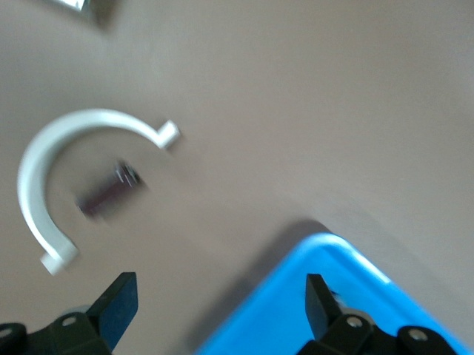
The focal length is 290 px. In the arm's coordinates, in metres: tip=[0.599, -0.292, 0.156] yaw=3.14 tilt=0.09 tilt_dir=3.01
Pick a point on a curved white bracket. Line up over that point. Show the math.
Curved white bracket: pixel (40, 154)
Going straight down, the gripper lands at: (218, 221)
Error right in the image ≈ -0.177 m
Error up in the image ≈ 0.080 m
Image right, in the arm's axes = (cos(yaw), sin(yaw)) = (cos(3.14), sin(3.14)) = (-1.000, 0.002)
Image up, in the arm's axes = (-sin(yaw), cos(yaw)) = (-0.002, -1.000)
Move = error right × image right + error up × image up = -0.177 × (-1.000, 0.002) + 0.080 × (-0.002, -1.000) = (0.177, -0.080) m
Target = tip + move = (0.599, -0.292) + (0.177, -0.080) = (0.776, -0.372) m
Length of the move = √(0.177² + (-0.080)²) = 0.194 m
Lined up before moving (within 0.02 m)? 0.194 ≥ 0.02, so no
